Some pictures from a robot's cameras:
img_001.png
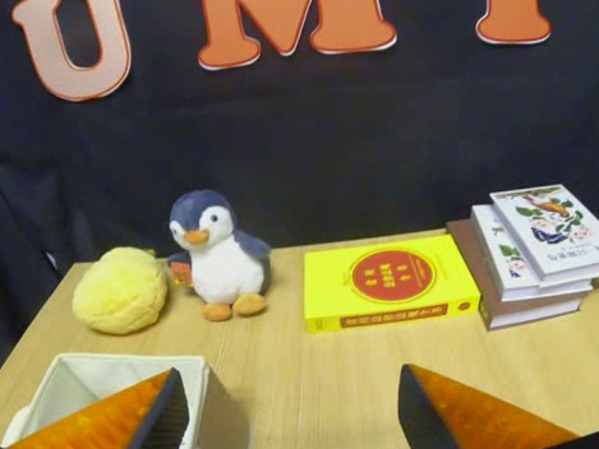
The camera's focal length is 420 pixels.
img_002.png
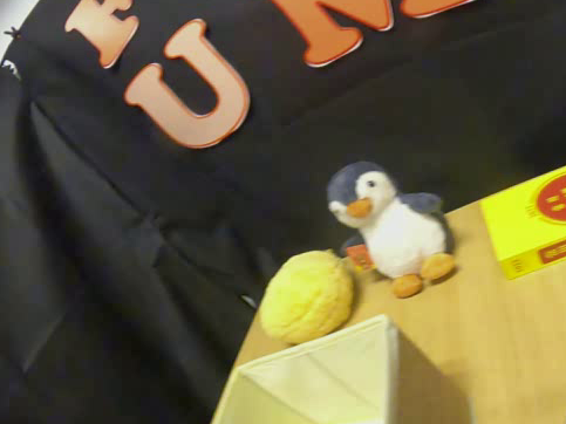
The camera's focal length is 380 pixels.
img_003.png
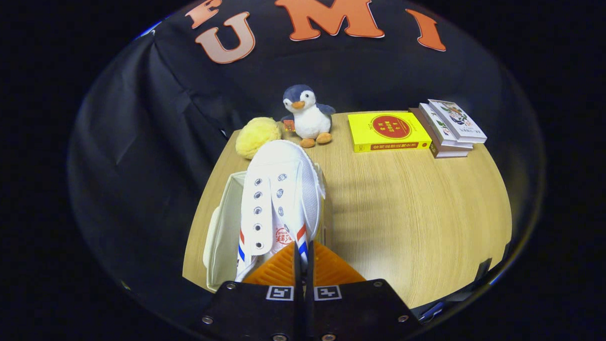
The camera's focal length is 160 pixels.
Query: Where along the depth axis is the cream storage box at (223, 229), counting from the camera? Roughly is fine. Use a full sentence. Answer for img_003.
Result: In camera coordinates, the cream storage box at (223, 229) has a depth of 10 inches.
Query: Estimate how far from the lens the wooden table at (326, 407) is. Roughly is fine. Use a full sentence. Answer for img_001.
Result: The distance between the lens and the wooden table at (326, 407) is 19 inches.
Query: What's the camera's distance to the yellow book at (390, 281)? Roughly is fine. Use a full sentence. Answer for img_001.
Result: The distance from the camera to the yellow book at (390, 281) comes out to 25 inches.
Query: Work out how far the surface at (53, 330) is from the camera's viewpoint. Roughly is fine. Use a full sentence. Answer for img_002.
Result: The surface at (53, 330) is at a depth of 33 inches.
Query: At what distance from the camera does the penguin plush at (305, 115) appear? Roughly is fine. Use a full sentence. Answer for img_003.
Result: The photo places the penguin plush at (305, 115) at a depth of 19 inches.
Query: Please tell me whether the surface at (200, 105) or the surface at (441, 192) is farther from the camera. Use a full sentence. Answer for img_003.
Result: Between the surface at (200, 105) and the surface at (441, 192), the object deeper in the scene is the surface at (200, 105).
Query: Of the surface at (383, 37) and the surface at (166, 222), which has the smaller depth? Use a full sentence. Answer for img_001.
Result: Comparing the surface at (383, 37) and the surface at (166, 222), the smaller distance from the camera belongs to the surface at (383, 37).
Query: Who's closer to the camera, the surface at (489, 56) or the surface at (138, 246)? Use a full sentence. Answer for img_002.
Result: Between the surface at (489, 56) and the surface at (138, 246), the one closer to the camera is the surface at (489, 56).
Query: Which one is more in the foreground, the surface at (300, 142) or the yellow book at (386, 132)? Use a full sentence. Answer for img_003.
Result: Between the surface at (300, 142) and the yellow book at (386, 132), the one that comes first in depth is the yellow book at (386, 132).
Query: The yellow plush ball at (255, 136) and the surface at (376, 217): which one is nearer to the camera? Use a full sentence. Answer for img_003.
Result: Depth-wise, of the yellow plush ball at (255, 136) and the surface at (376, 217), the nearer is the surface at (376, 217).
